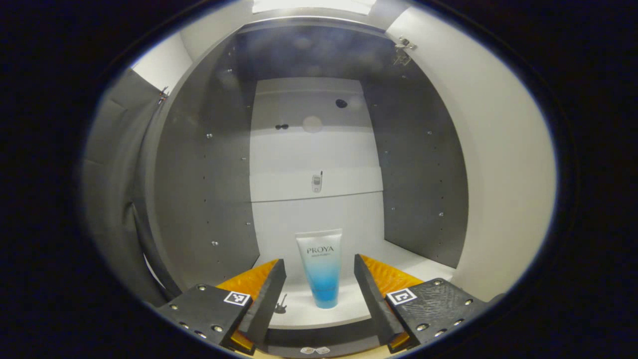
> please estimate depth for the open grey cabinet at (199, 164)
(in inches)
approximately 7 inches
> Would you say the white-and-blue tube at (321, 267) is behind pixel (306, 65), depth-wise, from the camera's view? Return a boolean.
false
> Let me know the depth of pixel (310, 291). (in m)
approximately 0.23 metres
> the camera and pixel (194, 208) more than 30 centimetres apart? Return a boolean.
false
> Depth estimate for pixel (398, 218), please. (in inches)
approximately 15 inches
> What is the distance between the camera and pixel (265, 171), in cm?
approximately 45 centimetres
